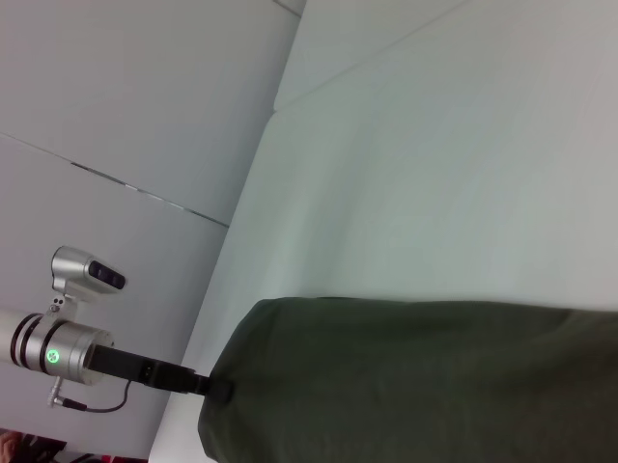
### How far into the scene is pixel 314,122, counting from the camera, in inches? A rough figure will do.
Approx. 32 inches

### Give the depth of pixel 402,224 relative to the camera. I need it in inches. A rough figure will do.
Approx. 21 inches

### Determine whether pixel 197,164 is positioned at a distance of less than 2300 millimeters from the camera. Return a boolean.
True

